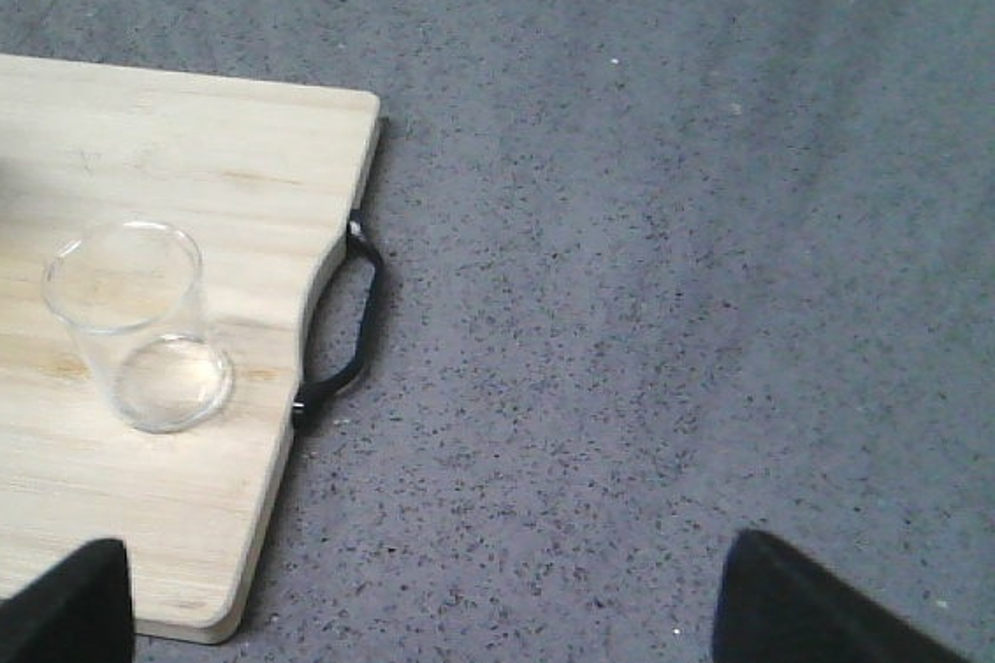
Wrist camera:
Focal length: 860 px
Lining my fingers up with the black handle near (313,396) takes a sideways move of 0.045 m left.
The approach-axis offset between the TCP and the black handle near (313,396) is 0.197 m.
